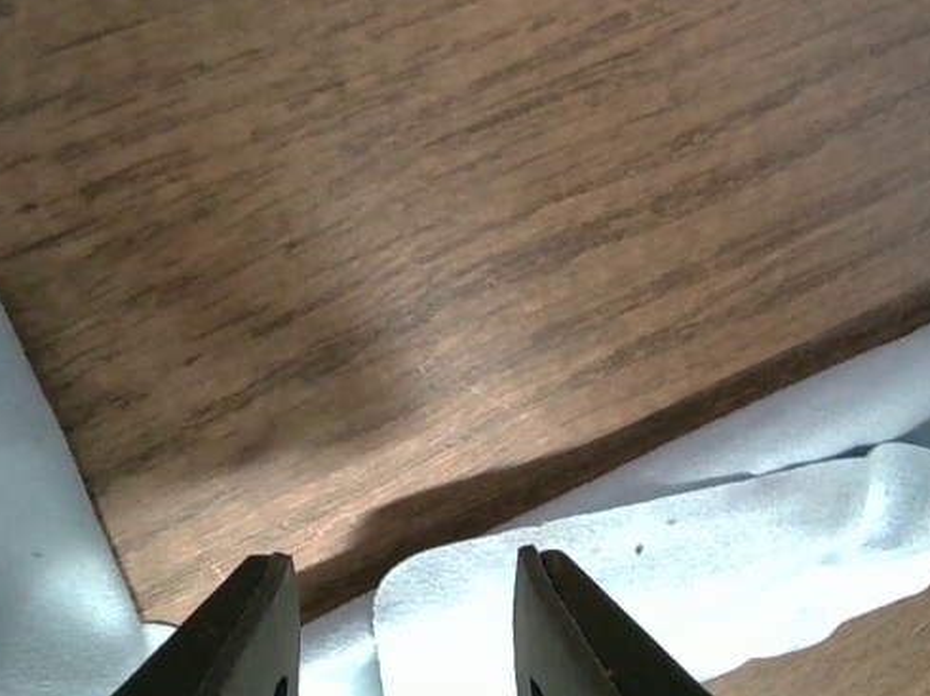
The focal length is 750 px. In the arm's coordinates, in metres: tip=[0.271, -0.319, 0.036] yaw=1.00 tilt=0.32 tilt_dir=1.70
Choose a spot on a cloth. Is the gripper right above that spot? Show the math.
Cloth: at (811, 508)
Going straight down, the gripper lands at: (365, 499)
Offset right in the picture ≈ 0.074 m
Offset up in the picture ≈ -0.005 m
Picture right, in the arm's axes = (cos(yaw), sin(yaw)) = (cos(1.00), sin(1.00)) = (0.540, 0.841)
Picture up, in the arm's axes = (-sin(yaw), cos(yaw)) = (-0.841, 0.540)
Move = offset right × picture right + offset up × picture up = 0.074 × (0.540, 0.841) + (-0.005) × (-0.841, 0.540) = (0.044, 0.060) m
Target = tip + move = (0.271, -0.319) + (0.044, 0.060) = (0.315, -0.259) m
Length of the move = √(0.044² + 0.060²) = 0.074 m
Lined up (within 0.02 m)? 0.074 ≥ 0.02, so no
